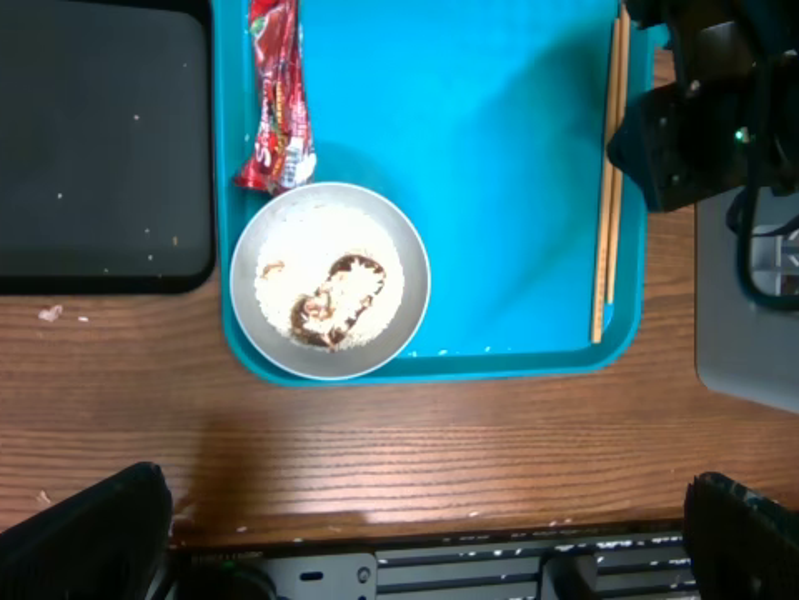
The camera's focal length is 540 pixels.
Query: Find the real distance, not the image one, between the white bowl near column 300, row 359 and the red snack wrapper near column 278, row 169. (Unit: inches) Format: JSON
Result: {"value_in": 4.7}
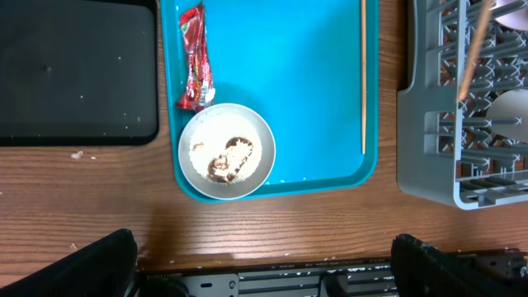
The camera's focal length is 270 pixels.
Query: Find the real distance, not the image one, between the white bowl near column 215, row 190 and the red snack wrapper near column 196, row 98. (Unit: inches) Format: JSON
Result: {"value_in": 4.6}
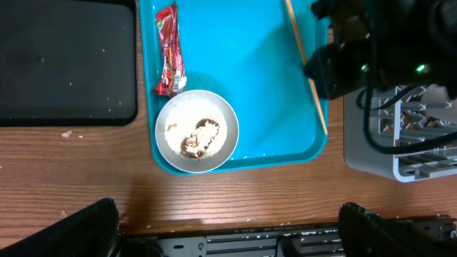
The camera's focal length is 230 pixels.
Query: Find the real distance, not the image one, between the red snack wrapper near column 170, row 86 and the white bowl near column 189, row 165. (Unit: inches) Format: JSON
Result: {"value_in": 4.7}
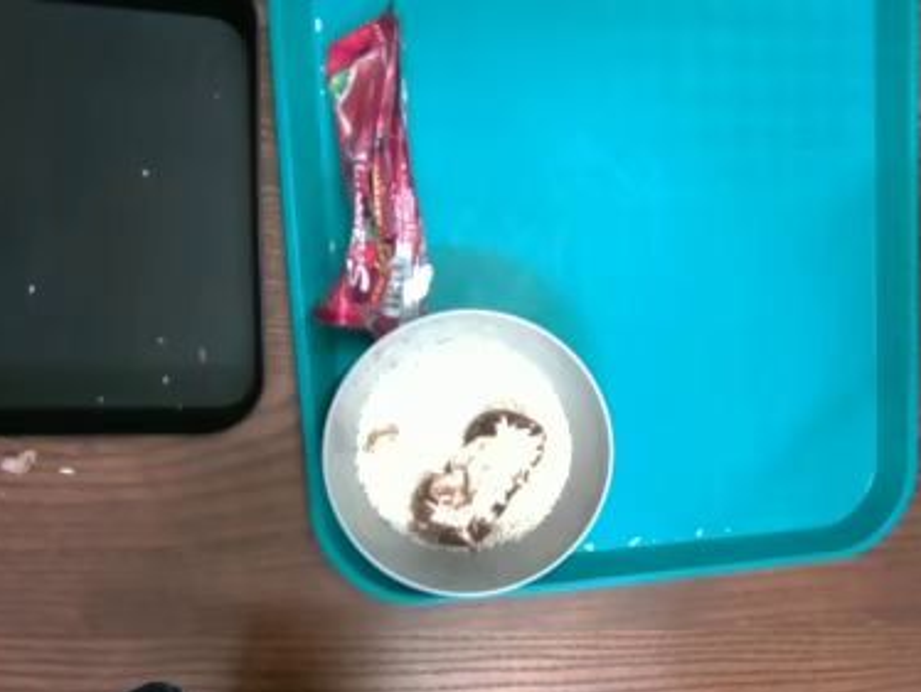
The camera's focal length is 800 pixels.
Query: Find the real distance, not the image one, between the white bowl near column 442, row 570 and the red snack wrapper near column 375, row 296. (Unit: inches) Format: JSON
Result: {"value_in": 4.7}
